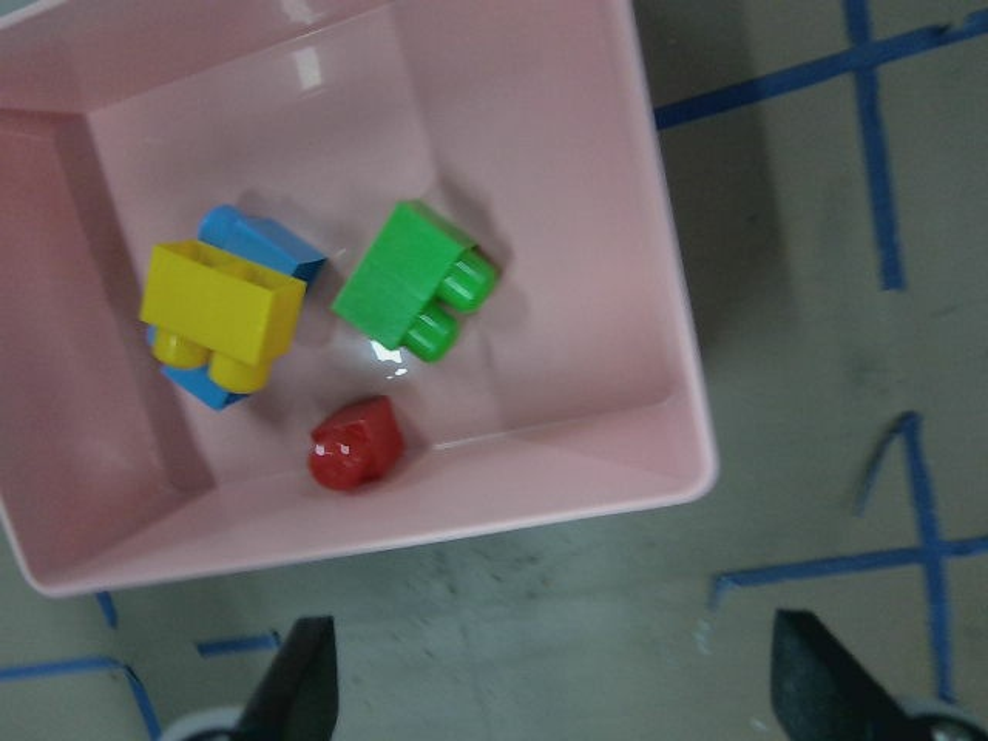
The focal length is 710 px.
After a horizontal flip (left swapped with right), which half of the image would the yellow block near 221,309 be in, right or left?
right
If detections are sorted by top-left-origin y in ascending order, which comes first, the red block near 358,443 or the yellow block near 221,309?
the yellow block
